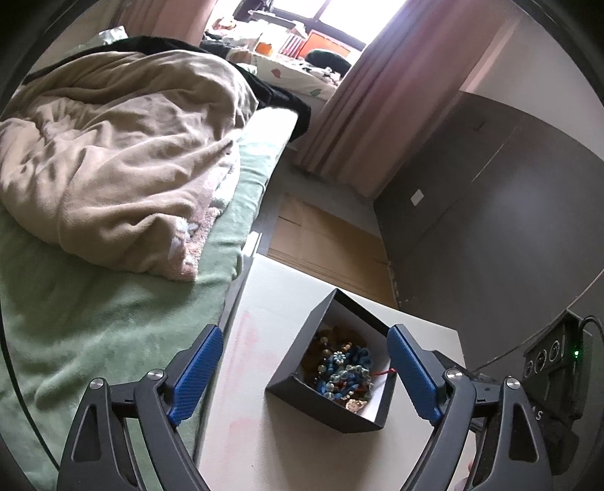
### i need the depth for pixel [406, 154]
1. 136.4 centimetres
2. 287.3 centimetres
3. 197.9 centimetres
1

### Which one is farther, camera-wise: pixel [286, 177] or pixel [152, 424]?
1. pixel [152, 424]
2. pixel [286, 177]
2

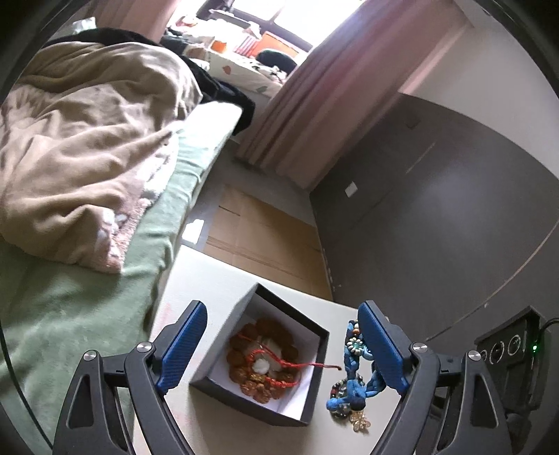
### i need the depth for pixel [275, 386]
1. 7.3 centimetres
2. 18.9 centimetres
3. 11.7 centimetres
2

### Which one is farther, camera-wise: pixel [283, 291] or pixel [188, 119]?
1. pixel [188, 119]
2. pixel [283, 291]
1

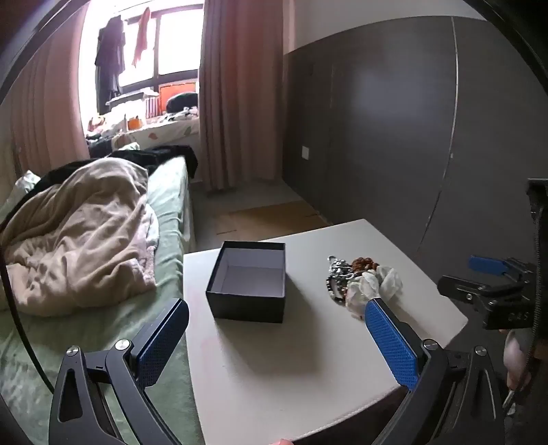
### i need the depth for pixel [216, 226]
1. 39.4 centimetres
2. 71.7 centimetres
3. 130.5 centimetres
3

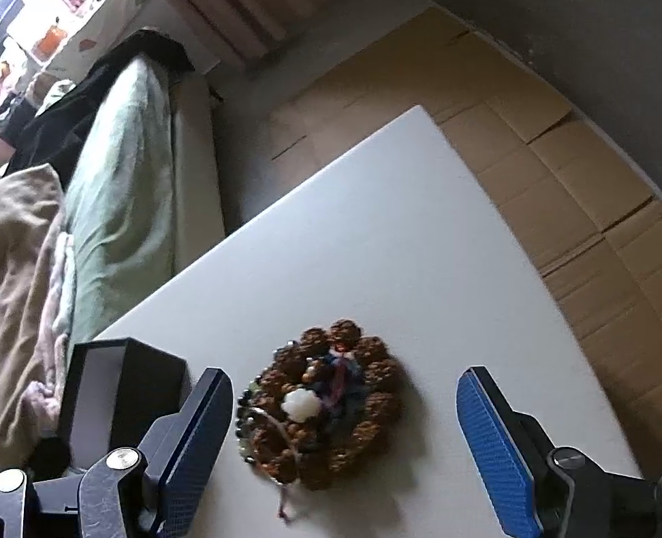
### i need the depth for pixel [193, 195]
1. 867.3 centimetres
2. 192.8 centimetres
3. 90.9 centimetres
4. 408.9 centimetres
3

